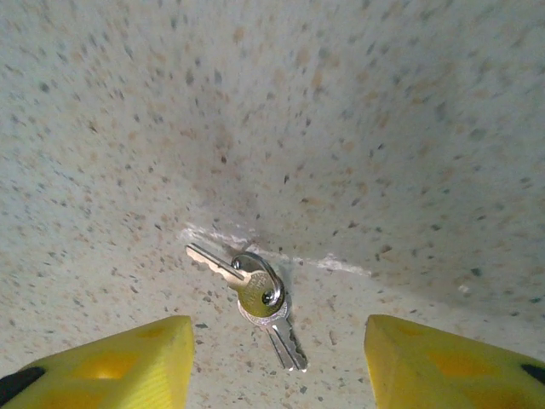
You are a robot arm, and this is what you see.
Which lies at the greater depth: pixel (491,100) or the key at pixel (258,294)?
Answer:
Between pixel (491,100) and the key at pixel (258,294), the object deeper in the scene is the key at pixel (258,294).
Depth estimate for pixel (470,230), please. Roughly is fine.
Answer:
The estimated depth of pixel (470,230) from the camera is 4 inches.
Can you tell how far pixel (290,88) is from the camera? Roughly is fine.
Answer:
The image puts pixel (290,88) at a depth of 4 inches.
